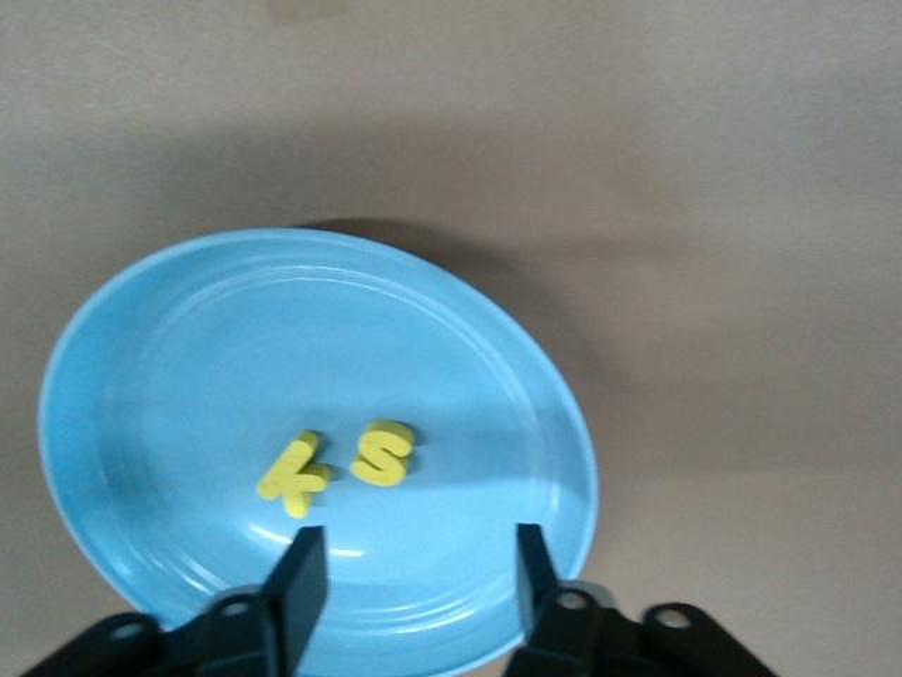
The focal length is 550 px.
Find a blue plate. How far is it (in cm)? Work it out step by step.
Pixel: (198, 353)
Edge pixels: (51, 358), (589, 545)
Size in pixels = sqrt((589 - 51)**2 + (545 - 358)**2) = 570 px
True size ~ 19.0 cm
Distance from the camera = focal length * true size / size in pixels = 550 * 19.0 / 570 = 18.3 cm
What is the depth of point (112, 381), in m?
0.19
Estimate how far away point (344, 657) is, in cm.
23.8
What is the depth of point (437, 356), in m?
0.19
